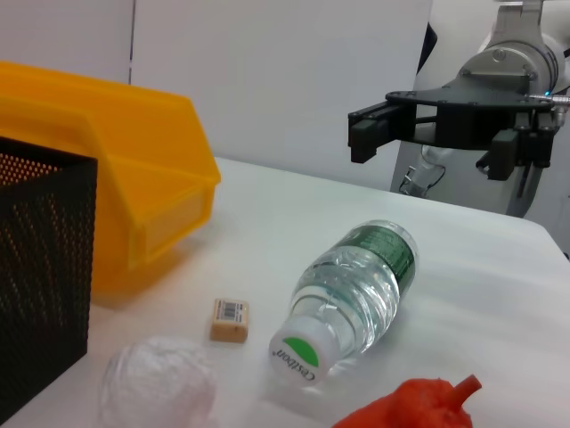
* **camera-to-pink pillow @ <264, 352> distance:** Not in this picture.
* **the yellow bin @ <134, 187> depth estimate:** 0.458 meters.
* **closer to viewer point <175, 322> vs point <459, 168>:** Point <175, 322>.
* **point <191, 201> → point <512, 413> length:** 0.254 meters.
